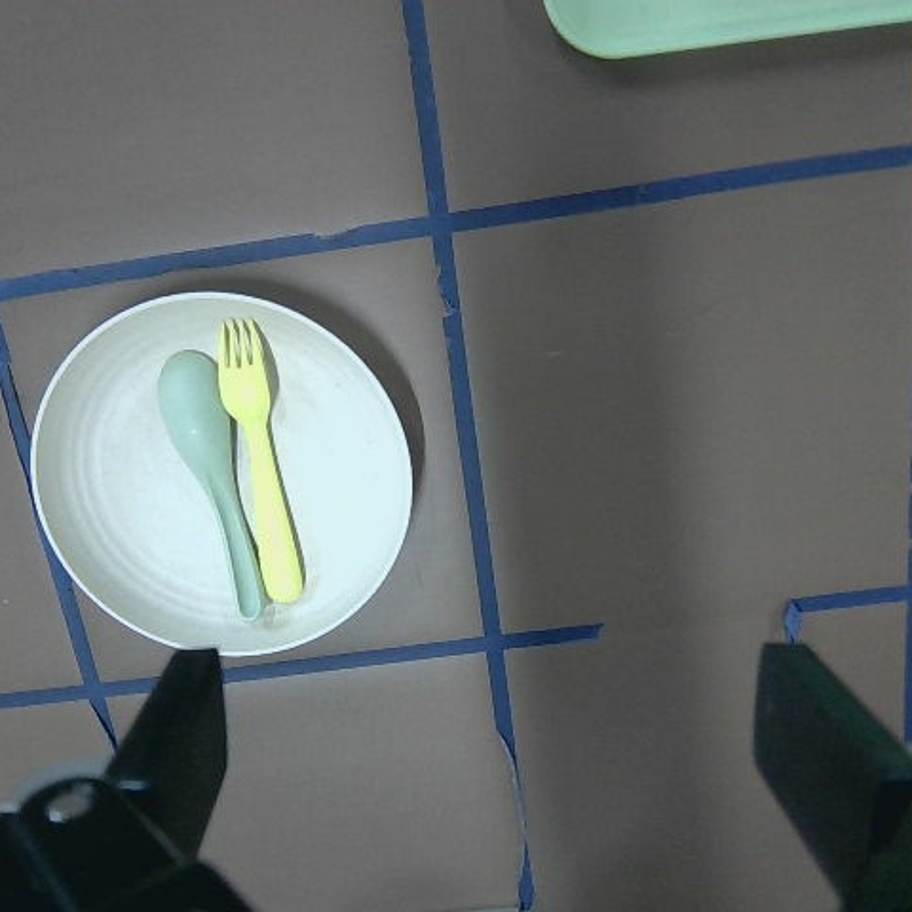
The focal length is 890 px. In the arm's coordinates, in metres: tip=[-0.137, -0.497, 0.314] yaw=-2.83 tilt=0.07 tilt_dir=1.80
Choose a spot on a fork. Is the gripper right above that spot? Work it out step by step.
Fork: at (246, 394)
Where the gripper would land: (462, 363)
Offset right in the picture ≈ -0.111 m
Offset up in the picture ≈ -0.012 m
Picture right, in the arm's axes = (cos(yaw), sin(yaw)) = (cos(-2.83), sin(-2.83)) = (-0.952, -0.307)
Picture up, in the arm's axes = (-sin(yaw), cos(yaw)) = (0.307, -0.952)
Move = offset right * picture right + offset up * picture up = -0.111 * (-0.952, -0.307) + (-0.012) * (0.307, -0.952) = (0.102, 0.046) m
Target = tip + move = (-0.137, -0.497) + (0.102, 0.046) = (-0.035, -0.451) m
Length of the move = sqrt(0.102^2 + 0.046^2) = 0.112 m
Lined up (within 0.02 m)? 0.112 >= 0.02, so no
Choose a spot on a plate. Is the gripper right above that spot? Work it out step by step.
Plate: at (132, 527)
Where the gripper would land: (462, 363)
Offset right in the picture ≈ -0.183 m
Offset up in the picture ≈ -0.087 m
Picture right, in the arm's axes = (cos(yaw), sin(yaw)) = (cos(-2.83), sin(-2.83)) = (-0.952, -0.307)
Picture up, in the arm's axes = (-sin(yaw), cos(yaw)) = (0.307, -0.952)
Move = offset right * picture right + offset up * picture up = -0.183 * (-0.952, -0.307) + (-0.087) * (0.307, -0.952) = (0.148, 0.139) m
Target = tip + move = (-0.137, -0.497) + (0.148, 0.139) = (0.011, -0.358) m
Length of the move = sqrt(0.148^2 + 0.139^2) = 0.203 m
Lined up (within 0.02 m)? 0.203 >= 0.02, so no
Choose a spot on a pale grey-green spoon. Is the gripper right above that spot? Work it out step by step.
Pale grey-green spoon: at (194, 418)
Where the gripper would land: (462, 363)
Offset right in the picture ≈ -0.138 m
Offset up in the picture ≈ -0.024 m
Picture right, in the arm's axes = (cos(yaw), sin(yaw)) = (cos(-2.83), sin(-2.83)) = (-0.952, -0.307)
Picture up, in the arm's axes = (-sin(yaw), cos(yaw)) = (0.307, -0.952)
Move = offset right * picture right + offset up * picture up = -0.138 * (-0.952, -0.307) + (-0.024) * (0.307, -0.952) = (0.124, 0.065) m
Target = tip + move = (-0.137, -0.497) + (0.124, 0.065) = (-0.013, -0.432) m
Length of the move = sqrt(0.124^2 + 0.065^2) = 0.140 m
Lined up (within 0.02 m)? 0.140 >= 0.02, so no
